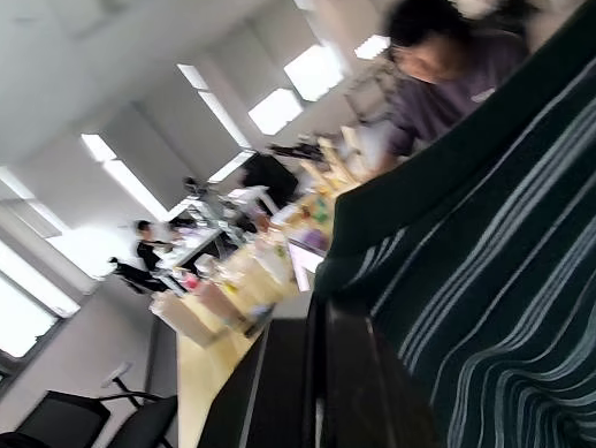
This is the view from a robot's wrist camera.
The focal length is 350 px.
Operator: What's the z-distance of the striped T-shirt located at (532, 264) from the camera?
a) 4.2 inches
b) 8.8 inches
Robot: a
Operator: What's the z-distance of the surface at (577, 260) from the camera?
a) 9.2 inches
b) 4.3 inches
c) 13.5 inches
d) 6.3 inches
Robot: b
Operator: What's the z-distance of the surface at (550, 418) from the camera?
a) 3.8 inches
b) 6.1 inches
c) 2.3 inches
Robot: b
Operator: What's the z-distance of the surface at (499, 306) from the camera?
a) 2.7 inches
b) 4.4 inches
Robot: b
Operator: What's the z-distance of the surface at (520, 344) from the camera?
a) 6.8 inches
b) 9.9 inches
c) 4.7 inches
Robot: c
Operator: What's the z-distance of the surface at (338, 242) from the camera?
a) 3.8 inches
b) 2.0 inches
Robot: a
